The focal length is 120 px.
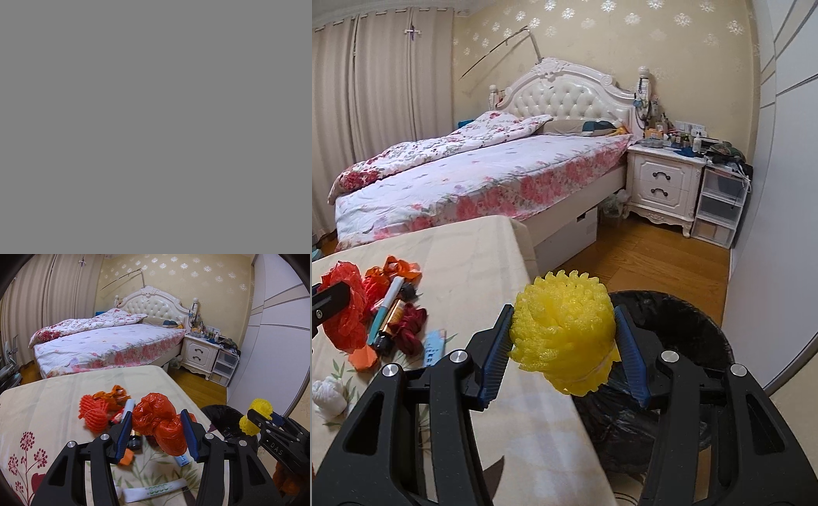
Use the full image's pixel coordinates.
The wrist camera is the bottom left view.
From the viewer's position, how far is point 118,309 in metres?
2.008

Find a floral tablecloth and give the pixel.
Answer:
(48, 409)

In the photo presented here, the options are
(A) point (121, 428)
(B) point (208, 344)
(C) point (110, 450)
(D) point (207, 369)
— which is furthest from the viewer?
(D) point (207, 369)

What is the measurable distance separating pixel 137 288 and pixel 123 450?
2.739 m

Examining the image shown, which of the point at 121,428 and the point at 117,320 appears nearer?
the point at 121,428

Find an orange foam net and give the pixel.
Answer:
(93,415)

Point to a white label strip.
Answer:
(155, 490)

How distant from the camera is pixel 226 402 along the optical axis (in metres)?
1.314

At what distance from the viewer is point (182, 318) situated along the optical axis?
1.734 meters

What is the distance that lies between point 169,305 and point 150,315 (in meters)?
0.408

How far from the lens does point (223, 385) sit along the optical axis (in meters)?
1.627

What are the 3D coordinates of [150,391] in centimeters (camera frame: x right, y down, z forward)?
(-1.7, 1.9, 32.1)

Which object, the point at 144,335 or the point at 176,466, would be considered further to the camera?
the point at 144,335

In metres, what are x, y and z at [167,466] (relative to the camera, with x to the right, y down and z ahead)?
(0.018, 0.136, 0.162)

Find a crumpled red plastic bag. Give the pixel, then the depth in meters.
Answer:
[159, 421], 0.115 meters

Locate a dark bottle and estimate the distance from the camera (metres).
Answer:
(134, 440), 0.181 metres

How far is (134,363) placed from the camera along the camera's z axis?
772 millimetres

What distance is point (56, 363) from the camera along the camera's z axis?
1.324ft

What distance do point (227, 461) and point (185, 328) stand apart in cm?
194.7

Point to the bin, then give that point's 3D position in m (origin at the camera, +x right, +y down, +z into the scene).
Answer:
(223,419), at (0.265, 0.139, 0.408)

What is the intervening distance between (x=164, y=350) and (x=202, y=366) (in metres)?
0.781

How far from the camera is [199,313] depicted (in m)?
1.642

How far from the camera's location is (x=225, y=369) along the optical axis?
1521mm
